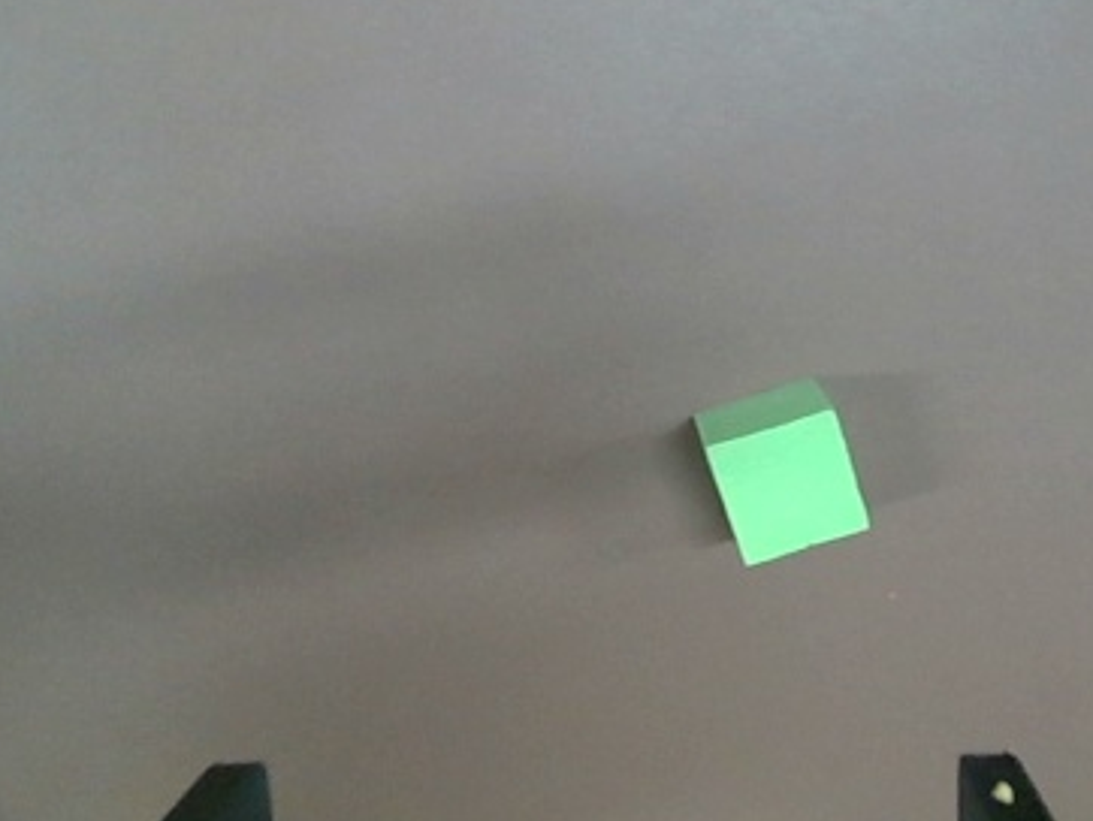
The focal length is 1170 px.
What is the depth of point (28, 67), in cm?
51.5
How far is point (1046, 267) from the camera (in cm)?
56.1
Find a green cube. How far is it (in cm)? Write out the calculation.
Location: (780, 451)
Edge pixels: (760, 397), (807, 546)
Apparent size = √((807 − 760)² + (546 − 397)²) = 156 px
Physical size ≈ 7.2 cm
Depth = focal length × physical size / apparent size = 1170 × 7.2 / 156 = 54.0 cm
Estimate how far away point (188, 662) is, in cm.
58.3
